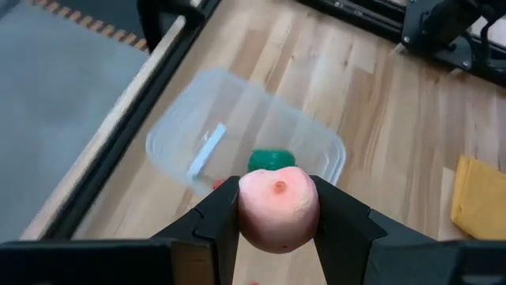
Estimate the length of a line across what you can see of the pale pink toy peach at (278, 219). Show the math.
Physical size ≈ 2.9 cm
Endpoints: (278, 170), (278, 252)
Size in pixels = 252 - 170 = 82 px
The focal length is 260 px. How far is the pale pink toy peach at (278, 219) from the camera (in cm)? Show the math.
Distance from the camera = focal length × physical size / size in pixels = 260 × 2.9 / 82 = 9.2 cm
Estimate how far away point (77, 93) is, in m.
1.242
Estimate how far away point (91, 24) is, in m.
1.399
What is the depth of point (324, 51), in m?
0.417
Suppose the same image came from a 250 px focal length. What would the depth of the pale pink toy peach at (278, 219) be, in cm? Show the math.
Distance from the camera = focal length × physical size / size in pixels = 250 × 2.9 / 82 = 8.8 cm
